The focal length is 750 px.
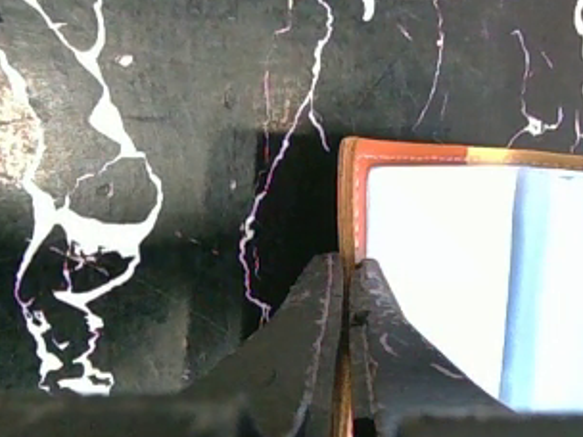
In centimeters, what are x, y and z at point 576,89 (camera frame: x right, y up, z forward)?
(8.5, 3.9, 21.5)

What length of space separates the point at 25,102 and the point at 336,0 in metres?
0.070

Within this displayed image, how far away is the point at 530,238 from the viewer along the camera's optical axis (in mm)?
180

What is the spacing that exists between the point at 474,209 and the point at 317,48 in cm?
5.1

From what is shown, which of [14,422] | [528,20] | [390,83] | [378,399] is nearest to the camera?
[14,422]

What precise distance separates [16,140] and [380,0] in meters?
0.087

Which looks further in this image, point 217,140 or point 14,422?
point 217,140

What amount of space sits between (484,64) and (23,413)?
0.176 m

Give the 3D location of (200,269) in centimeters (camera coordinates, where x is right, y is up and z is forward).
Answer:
(-1.8, -1.0, 15.8)

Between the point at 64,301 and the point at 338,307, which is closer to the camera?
the point at 338,307

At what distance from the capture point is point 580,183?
7.09 inches

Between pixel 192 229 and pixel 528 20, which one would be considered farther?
pixel 528 20

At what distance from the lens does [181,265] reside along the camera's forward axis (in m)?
0.155

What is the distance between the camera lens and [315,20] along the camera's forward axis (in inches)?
6.41

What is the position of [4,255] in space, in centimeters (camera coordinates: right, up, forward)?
(-5.0, -0.6, 13.6)

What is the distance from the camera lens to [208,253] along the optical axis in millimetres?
158

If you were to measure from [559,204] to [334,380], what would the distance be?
0.109 m

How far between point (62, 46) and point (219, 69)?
0.031 meters

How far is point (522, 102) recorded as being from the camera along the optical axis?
0.203 meters

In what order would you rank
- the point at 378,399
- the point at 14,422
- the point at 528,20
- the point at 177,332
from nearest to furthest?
the point at 14,422
the point at 378,399
the point at 177,332
the point at 528,20

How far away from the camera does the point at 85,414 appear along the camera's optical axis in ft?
0.117

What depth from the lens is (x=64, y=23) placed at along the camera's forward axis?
0.135 meters

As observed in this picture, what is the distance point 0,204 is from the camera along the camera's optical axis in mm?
135
